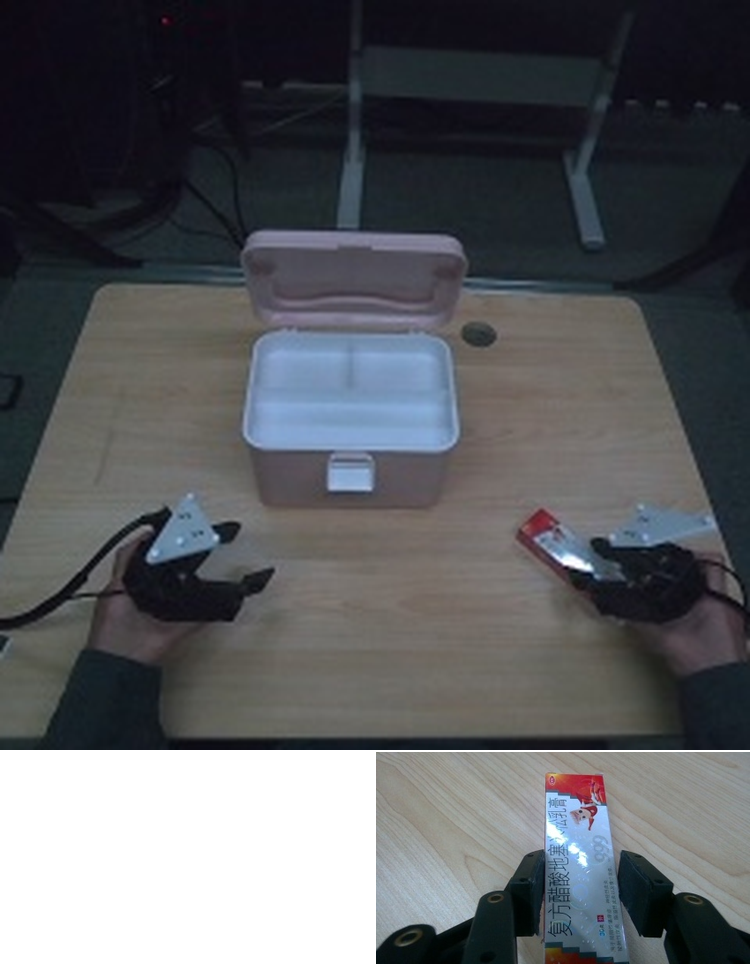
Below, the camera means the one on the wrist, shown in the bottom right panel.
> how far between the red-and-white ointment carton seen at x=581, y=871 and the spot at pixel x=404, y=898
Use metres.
0.111m.
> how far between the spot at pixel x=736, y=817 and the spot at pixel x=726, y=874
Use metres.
0.055m.
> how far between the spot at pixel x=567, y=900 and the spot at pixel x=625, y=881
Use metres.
0.028m.
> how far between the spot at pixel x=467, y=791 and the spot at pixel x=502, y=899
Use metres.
0.122m.
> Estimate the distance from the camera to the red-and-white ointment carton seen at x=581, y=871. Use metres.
0.088m.
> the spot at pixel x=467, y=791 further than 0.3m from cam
No.
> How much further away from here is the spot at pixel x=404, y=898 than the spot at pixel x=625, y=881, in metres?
0.030m.
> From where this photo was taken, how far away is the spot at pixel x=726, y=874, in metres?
0.136m.
